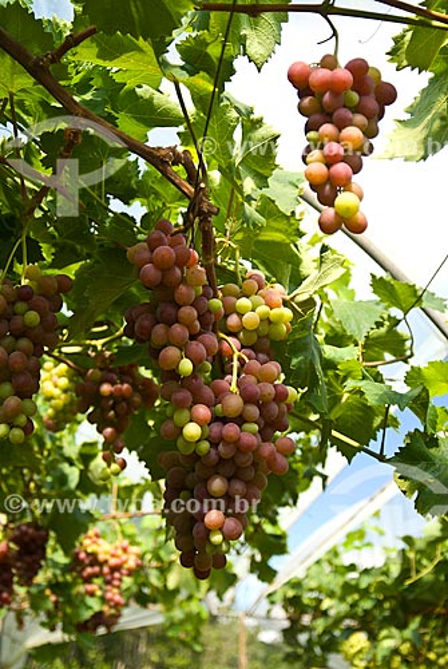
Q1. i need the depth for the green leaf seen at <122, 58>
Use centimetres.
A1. 135.9 cm from the camera.

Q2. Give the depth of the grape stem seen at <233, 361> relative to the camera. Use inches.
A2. Approximately 52.5 in.

